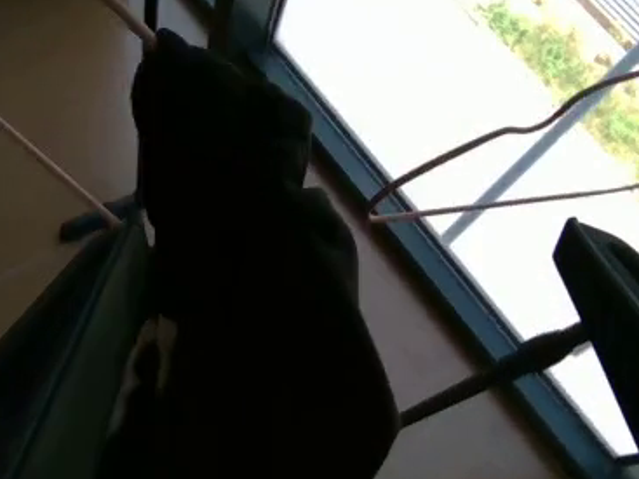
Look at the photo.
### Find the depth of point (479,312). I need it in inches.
59.3 in

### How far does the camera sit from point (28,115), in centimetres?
146.8 cm

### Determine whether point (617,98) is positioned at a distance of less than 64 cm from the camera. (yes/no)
No

